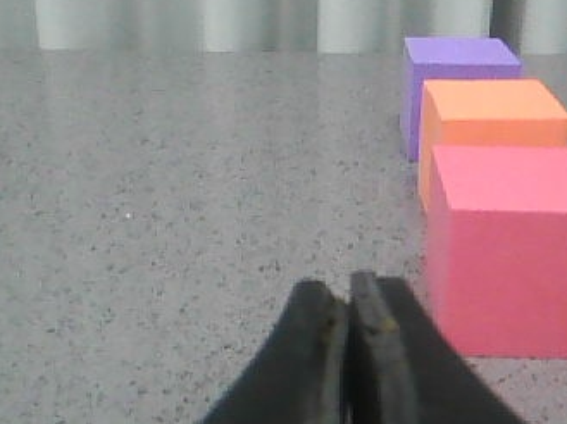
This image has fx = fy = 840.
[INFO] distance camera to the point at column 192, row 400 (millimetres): 291
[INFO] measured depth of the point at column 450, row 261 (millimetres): 294
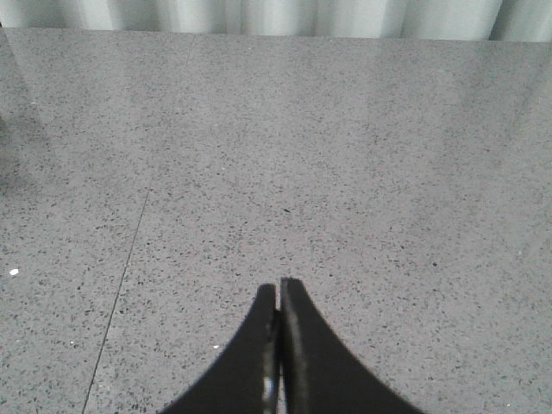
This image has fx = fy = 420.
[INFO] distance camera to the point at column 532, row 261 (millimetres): 339
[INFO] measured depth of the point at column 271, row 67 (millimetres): 560
